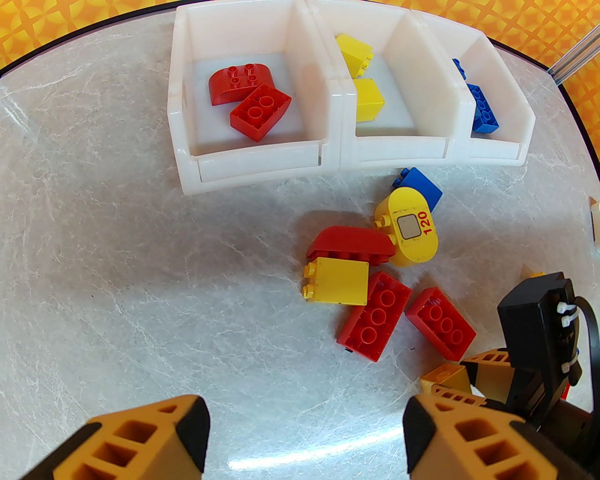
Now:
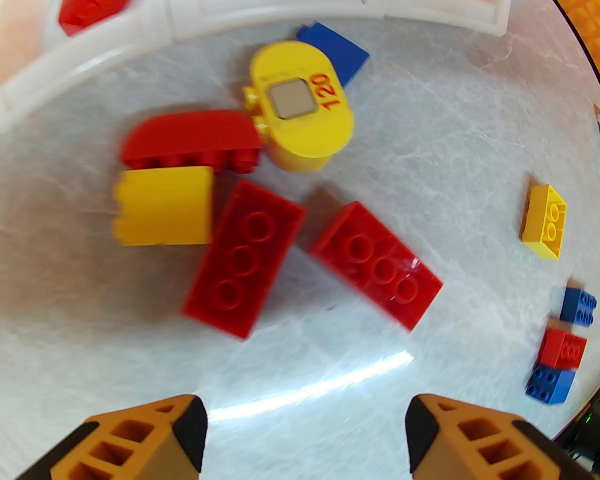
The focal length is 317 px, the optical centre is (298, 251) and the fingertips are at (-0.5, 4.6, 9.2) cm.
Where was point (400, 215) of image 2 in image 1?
[452, 295]
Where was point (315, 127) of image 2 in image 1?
[419, 245]
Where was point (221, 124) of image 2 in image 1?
[374, 238]
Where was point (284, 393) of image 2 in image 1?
[381, 401]
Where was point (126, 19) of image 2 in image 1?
[310, 150]
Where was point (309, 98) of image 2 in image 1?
[417, 227]
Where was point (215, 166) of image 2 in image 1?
[366, 261]
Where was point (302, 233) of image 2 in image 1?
[407, 303]
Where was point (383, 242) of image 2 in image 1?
[447, 309]
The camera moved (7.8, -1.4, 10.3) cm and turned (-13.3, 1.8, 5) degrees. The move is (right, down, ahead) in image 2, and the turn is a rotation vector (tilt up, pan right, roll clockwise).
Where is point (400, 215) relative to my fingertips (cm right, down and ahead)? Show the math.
Same point in image 1: (452, 295)
Lens distortion: too large to triangulate
Depth by eye ≈ 16.9 cm
Right of the camera ≈ 5.7 cm
Down from the camera ≈ -2.0 cm
From the fingertips = (right, down, depth) - fingertips = (5.7, -2.0, 16.9) - (-0.5, 4.6, 9.2) = (6.2, -6.6, 7.7) cm
Is that point where the fingertips would close? no
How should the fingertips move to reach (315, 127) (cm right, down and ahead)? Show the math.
Same point in image 1: (419, 245)
Lens distortion: too large to triangulate
Depth by eye ≈ 12.8 cm
Right of the camera ≈ 0.7 cm
Down from the camera ≈ -5.3 cm
From the fingertips = (right, down, depth) - fingertips = (0.7, -5.3, 12.8) - (-0.5, 4.6, 9.2) = (1.2, -9.9, 3.6) cm
Is that point where the fingertips would close? no
